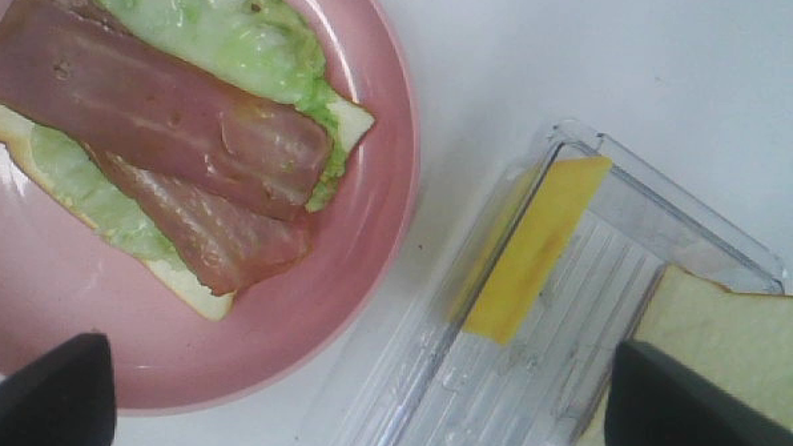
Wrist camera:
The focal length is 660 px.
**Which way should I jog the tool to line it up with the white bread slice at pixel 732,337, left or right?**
right

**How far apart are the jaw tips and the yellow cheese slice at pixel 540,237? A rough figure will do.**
14 cm

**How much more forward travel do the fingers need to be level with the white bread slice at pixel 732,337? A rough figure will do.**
14 cm

